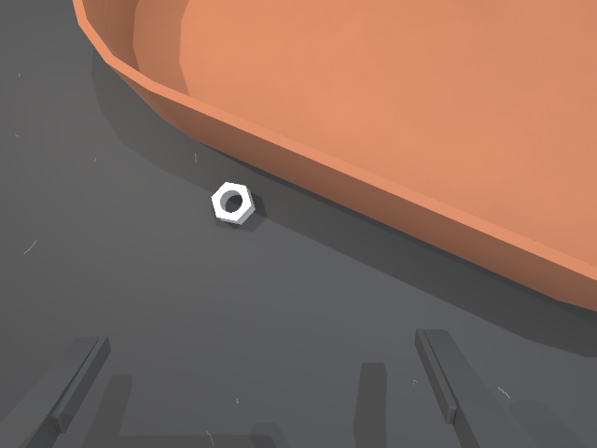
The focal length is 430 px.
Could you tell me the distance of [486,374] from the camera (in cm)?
16.9

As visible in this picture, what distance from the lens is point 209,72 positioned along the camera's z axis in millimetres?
208

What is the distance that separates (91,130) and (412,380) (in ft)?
0.619

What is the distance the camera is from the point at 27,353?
0.195m

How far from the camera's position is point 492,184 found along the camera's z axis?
0.180 meters

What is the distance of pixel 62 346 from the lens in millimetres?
193

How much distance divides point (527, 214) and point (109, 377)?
0.191m

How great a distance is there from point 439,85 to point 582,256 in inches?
3.63

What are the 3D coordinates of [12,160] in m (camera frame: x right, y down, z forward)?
(-0.143, -0.032, 0.215)

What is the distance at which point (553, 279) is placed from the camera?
146 millimetres

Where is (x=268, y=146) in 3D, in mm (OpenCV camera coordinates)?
(-11, -28, 154)

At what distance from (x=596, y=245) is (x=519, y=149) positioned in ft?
0.159

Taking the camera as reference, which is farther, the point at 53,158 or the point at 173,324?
the point at 53,158

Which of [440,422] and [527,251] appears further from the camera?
[440,422]

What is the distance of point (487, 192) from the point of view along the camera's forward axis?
18.0 cm

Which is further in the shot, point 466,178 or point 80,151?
point 80,151

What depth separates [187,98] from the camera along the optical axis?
155mm
